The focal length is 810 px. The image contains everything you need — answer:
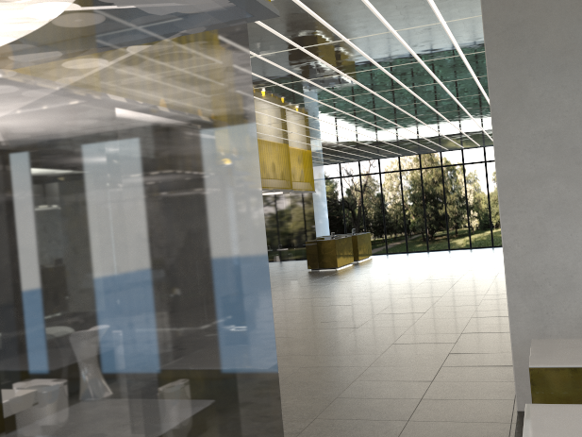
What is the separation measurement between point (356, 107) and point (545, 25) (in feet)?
48.6

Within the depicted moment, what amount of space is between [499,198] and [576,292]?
56.9 inches

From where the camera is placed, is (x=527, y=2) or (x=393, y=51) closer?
(x=527, y=2)

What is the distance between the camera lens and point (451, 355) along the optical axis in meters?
14.9

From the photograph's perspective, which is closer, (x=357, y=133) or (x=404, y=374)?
(x=404, y=374)

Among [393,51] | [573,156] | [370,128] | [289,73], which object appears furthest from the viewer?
[370,128]

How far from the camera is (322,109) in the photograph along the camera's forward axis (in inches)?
986

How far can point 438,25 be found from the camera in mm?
15048

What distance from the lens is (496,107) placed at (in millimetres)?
10651

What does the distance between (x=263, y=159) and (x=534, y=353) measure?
24055 mm

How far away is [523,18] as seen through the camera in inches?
415

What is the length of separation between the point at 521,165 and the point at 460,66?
977cm

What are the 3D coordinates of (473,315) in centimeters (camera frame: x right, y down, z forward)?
(424, 232, 1997)

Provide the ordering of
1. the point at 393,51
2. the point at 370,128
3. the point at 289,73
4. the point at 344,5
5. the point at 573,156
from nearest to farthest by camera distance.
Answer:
the point at 573,156 < the point at 344,5 < the point at 393,51 < the point at 289,73 < the point at 370,128

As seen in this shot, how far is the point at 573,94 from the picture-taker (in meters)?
10.4

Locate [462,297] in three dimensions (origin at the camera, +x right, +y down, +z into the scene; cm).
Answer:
(481, 228, 2398)

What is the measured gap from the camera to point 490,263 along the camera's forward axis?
120 ft

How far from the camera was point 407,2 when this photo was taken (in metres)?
13.2

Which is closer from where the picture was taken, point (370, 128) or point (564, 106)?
point (564, 106)

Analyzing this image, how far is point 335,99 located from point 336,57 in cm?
616

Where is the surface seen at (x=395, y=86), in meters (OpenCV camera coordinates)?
(2.69, -3.46, 21.85)

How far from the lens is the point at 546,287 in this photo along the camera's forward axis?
34.6 ft

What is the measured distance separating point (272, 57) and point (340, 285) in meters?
16.1
